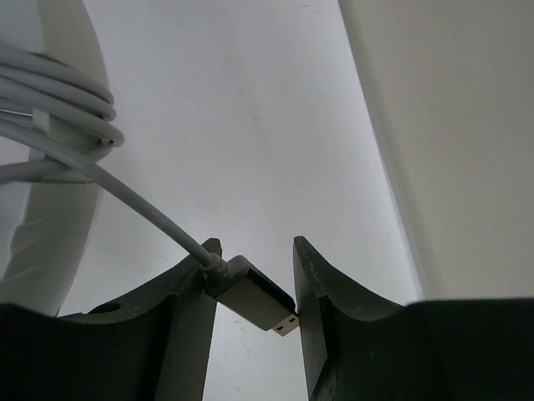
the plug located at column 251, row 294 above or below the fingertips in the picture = Below
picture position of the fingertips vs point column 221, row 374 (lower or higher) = Higher
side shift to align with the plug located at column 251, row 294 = Left: 0.1 centimetres
